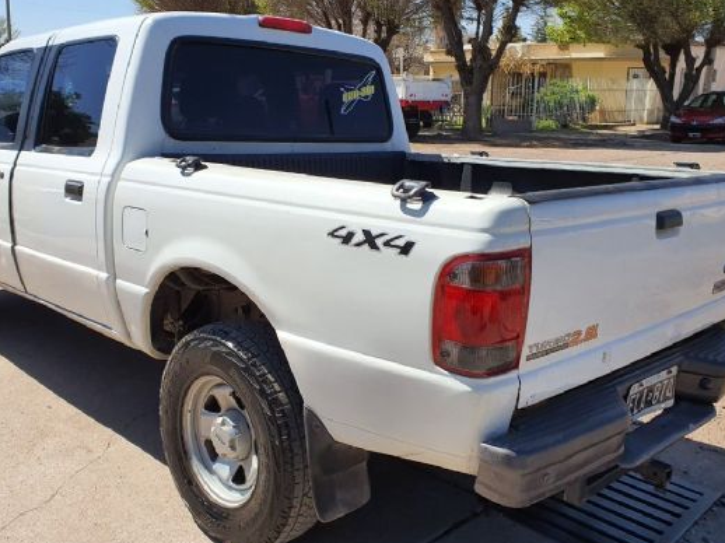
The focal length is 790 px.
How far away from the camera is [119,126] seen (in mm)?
3523

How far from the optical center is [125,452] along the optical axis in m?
3.90

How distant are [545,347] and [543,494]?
1.43 feet

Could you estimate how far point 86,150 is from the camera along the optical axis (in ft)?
12.1

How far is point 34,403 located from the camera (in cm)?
444

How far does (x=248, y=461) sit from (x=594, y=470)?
1.28 metres

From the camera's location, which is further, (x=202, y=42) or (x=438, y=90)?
(x=438, y=90)

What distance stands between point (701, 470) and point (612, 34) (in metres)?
28.5

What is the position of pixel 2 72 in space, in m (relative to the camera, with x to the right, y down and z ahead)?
(-2.17, -1.20, 4.69)

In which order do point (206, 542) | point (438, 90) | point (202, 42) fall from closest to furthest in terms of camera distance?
point (206, 542) → point (202, 42) → point (438, 90)

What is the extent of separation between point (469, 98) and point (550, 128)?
6139mm

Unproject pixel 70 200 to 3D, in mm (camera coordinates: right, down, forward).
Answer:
(-1365, -331, 3656)

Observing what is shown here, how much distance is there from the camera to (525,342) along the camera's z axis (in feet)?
7.74

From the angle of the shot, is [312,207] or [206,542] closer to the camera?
[312,207]

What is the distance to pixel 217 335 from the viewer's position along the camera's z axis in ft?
9.66

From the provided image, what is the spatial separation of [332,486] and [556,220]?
3.84 feet

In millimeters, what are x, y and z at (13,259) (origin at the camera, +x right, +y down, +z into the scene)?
(-1912, -65, 4267)

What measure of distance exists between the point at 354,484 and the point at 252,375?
52 centimetres

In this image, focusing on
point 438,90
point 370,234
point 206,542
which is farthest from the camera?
point 438,90

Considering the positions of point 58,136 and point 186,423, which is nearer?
point 186,423

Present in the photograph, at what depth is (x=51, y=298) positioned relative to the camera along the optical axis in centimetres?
409

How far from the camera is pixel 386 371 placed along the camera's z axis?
2.42 metres

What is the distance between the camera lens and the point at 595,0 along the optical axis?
28280 mm
